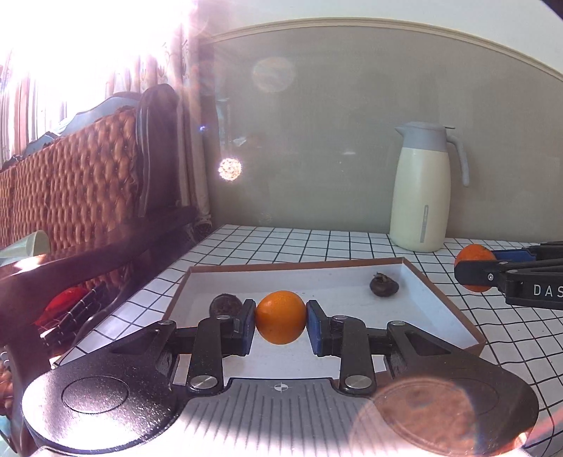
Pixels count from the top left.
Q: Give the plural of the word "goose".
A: Geese
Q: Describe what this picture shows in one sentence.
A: A black gripper holds a round orange object over a white tray with two dark round objects on a tiled surface, with a pale jug behind and a brown tufted seat to the left.
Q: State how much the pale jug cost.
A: The photo can't tell me that.
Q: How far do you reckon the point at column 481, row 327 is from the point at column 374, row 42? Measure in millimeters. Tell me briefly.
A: About 658 mm, straight-line.
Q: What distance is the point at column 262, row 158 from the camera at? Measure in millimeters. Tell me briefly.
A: About 667 mm from the camera.
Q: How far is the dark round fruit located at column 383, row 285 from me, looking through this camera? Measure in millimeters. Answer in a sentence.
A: It's about 361 mm away.
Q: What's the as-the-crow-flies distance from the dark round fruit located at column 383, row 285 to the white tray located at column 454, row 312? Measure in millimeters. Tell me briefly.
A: roughly 121 mm
